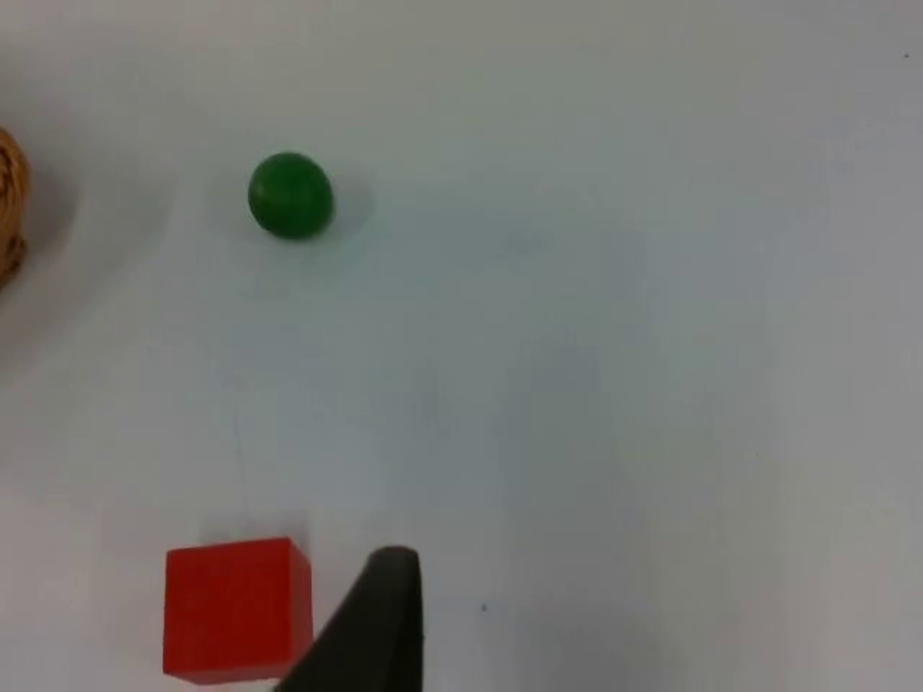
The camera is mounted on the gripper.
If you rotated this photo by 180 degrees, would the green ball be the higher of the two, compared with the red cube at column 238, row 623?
no

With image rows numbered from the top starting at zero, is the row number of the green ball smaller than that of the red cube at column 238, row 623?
yes

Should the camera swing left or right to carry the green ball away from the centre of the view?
right

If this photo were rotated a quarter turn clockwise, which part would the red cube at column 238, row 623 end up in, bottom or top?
top

